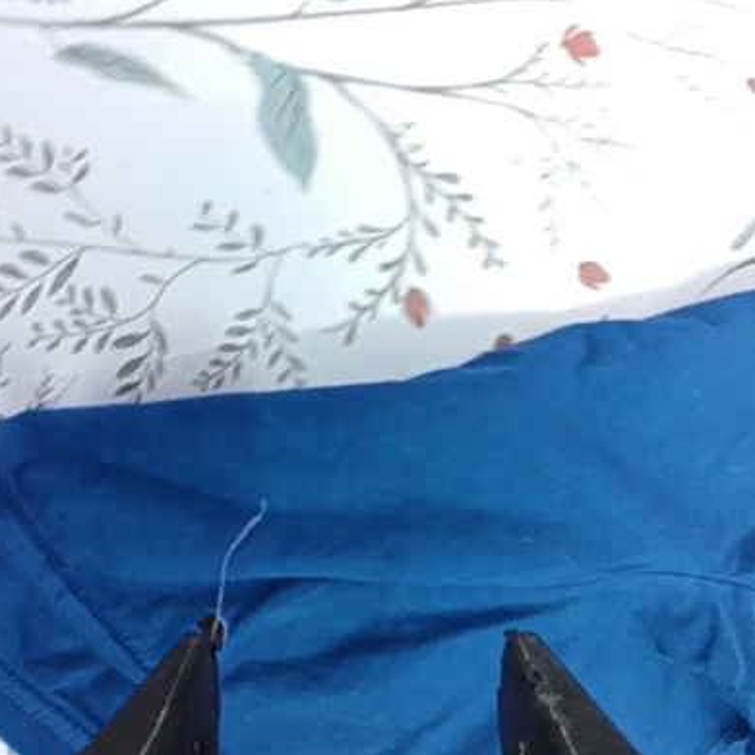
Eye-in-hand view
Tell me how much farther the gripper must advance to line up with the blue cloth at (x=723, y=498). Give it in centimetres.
9.0 centimetres
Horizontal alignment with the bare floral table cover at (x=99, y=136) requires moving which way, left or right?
Left
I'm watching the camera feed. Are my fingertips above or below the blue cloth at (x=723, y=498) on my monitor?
Below
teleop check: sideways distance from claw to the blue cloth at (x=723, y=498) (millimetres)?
Right by 123 millimetres
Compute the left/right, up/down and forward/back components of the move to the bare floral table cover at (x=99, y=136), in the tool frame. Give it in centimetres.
Left by 6.8 centimetres, up by 6.4 centimetres, forward by 10.3 centimetres
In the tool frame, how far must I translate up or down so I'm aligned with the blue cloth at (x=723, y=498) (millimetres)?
Down by 48 millimetres
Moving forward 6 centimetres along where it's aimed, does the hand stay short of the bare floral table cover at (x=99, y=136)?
Yes
